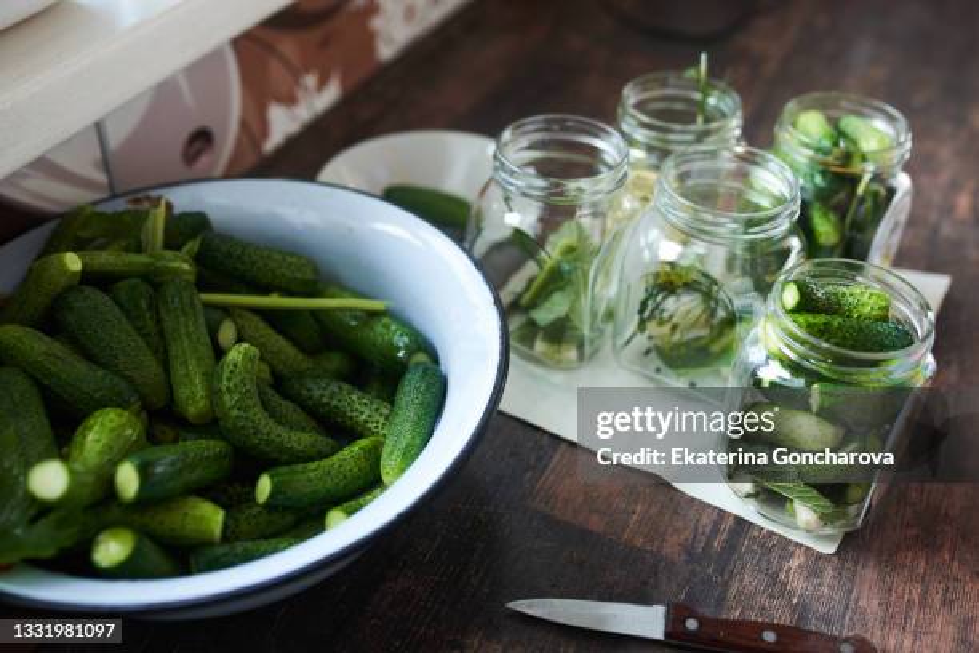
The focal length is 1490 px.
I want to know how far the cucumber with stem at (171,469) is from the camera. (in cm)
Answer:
73.3 centimetres
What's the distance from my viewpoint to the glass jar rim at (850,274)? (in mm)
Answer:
828 millimetres
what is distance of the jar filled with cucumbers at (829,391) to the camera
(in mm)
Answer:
782 millimetres
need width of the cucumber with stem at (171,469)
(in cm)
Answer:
2.5 centimetres
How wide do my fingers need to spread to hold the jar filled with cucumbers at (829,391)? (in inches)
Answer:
3.9 inches
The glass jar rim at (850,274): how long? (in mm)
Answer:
92 millimetres
